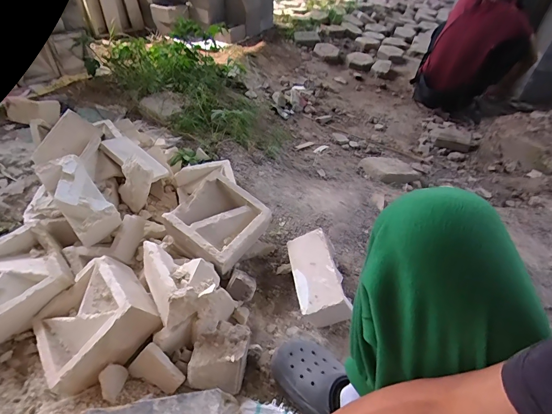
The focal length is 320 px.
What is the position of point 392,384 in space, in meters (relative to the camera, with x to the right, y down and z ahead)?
(0.121, 0.185, 0.336)

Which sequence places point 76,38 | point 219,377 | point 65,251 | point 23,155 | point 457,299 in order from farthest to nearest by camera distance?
1. point 76,38
2. point 23,155
3. point 65,251
4. point 219,377
5. point 457,299

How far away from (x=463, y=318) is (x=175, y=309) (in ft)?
1.602

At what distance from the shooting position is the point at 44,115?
1267 mm

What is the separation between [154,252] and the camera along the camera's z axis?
0.672 meters

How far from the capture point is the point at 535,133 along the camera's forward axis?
1.426 meters

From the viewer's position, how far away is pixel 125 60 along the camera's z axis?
1.377 metres

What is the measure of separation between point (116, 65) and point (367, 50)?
1765mm

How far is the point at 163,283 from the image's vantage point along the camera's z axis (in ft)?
2.008

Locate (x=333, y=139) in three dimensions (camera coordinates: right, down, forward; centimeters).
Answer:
(30.7, -35.7, 170.8)

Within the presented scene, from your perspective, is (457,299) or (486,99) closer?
(457,299)

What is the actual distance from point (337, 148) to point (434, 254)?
141.8 centimetres

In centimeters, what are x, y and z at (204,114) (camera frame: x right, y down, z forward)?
(-29.2, -37.8, 131.2)

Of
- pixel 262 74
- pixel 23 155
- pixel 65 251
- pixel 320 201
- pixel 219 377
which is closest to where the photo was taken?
pixel 219 377

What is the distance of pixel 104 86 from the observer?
4.975 feet

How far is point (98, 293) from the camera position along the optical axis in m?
0.672

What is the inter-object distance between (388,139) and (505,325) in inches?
62.76

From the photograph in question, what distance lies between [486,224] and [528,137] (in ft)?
4.890

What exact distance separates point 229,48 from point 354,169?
1.188 metres

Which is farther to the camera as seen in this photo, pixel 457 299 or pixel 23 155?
pixel 23 155

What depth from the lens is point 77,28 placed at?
1.507 meters

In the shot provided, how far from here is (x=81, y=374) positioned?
1.956ft

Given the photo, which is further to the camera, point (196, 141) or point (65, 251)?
point (196, 141)
